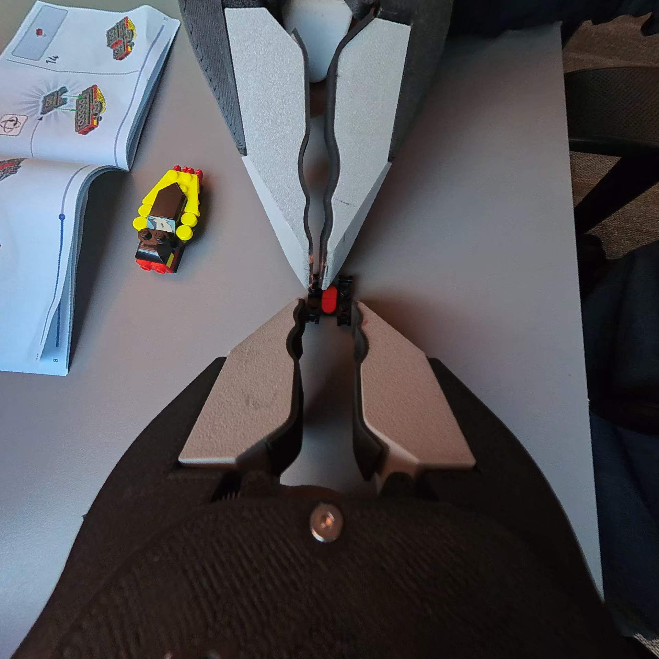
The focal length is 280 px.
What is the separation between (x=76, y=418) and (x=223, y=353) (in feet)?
0.25

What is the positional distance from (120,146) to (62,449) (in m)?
0.17

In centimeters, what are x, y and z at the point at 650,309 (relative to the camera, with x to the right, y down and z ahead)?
(21.5, -1.3, 18.5)

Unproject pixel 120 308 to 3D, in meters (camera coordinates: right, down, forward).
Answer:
(-0.114, -0.012, 0.151)

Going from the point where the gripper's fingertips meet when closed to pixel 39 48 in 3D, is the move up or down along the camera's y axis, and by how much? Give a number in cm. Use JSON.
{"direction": "up", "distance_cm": 17.8}

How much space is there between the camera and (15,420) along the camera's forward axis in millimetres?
136

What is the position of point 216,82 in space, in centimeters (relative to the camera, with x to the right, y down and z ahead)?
(-3.9, -8.6, 9.7)

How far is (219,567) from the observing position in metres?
0.04

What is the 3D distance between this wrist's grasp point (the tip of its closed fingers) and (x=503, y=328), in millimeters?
99

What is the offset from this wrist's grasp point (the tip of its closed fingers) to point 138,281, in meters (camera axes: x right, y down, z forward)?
(-0.107, -0.012, 0.003)

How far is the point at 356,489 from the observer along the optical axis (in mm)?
134

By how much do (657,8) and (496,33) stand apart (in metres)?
0.11

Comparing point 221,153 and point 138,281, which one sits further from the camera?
point 221,153

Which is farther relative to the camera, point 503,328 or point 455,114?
point 455,114

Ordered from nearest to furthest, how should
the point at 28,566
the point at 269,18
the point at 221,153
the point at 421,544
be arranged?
the point at 421,544 < the point at 269,18 < the point at 28,566 < the point at 221,153

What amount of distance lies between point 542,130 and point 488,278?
12.1cm

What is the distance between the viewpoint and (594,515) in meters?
0.13

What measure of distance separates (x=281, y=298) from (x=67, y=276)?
4.18 inches

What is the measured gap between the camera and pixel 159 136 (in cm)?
17.9

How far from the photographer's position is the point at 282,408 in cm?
7.6

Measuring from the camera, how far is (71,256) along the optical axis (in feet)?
0.46

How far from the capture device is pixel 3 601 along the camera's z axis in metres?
0.12

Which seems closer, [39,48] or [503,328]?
[503,328]

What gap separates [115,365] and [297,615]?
151 millimetres

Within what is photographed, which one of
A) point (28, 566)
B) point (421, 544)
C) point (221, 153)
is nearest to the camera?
point (421, 544)

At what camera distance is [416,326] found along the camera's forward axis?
15.5cm

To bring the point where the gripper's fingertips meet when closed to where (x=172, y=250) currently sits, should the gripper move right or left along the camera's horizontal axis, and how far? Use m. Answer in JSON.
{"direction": "left", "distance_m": 0.085}
